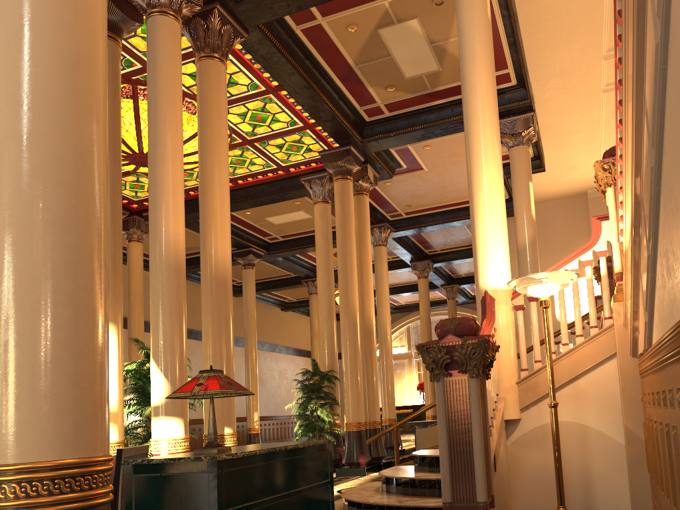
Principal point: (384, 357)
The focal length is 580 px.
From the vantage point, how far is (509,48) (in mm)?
8402

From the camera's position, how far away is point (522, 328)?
5.48 meters

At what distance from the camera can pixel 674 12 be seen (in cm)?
220

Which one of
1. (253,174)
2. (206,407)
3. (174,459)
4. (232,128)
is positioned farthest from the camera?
(253,174)

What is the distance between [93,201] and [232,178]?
1108 centimetres

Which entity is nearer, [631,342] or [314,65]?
[631,342]

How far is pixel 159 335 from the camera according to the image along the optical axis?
5.71 metres

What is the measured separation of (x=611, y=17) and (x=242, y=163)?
6976mm

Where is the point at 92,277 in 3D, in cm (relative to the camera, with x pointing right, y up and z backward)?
(-91, 25, -178)

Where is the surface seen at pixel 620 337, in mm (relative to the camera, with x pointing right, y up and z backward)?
(2043, 176, -5024)

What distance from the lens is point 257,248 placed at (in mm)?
16249

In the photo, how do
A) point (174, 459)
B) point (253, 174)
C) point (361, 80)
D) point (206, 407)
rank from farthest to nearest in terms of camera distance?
point (253, 174)
point (361, 80)
point (206, 407)
point (174, 459)

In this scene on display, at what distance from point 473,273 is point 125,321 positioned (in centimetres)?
1231

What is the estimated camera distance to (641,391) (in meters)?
4.93

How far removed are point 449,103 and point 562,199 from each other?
6.35m

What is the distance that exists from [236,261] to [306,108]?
8.89 m

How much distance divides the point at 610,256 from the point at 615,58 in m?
5.78

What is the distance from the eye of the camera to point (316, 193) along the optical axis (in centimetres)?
1161

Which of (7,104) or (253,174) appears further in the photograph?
(253,174)

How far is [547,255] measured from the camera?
49.4 feet

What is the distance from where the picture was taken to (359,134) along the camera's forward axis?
403 inches

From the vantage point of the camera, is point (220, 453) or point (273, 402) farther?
point (273, 402)

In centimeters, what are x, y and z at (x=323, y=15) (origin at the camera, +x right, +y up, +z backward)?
(-87, 444, -748)
